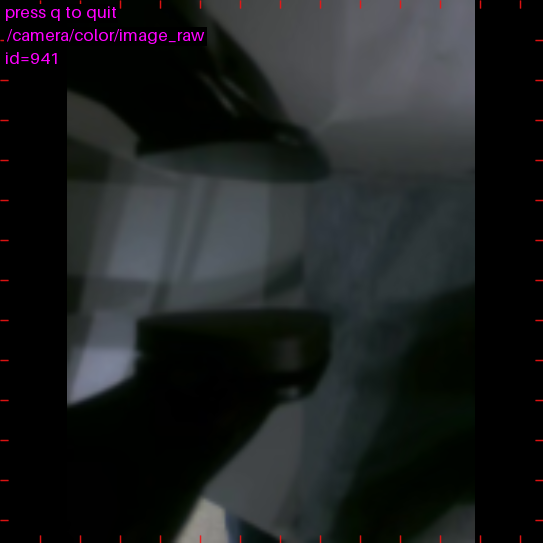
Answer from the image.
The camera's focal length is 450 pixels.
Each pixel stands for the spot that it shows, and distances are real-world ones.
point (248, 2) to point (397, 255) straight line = 9.8 cm
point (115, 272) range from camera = 16.3 cm
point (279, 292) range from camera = 17.1 cm
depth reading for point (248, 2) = 13.5 cm
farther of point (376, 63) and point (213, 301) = point (213, 301)
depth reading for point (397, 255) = 16.5 cm
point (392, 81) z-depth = 14.9 cm
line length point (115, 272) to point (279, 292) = 6.0 cm
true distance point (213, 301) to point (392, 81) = 10.1 cm
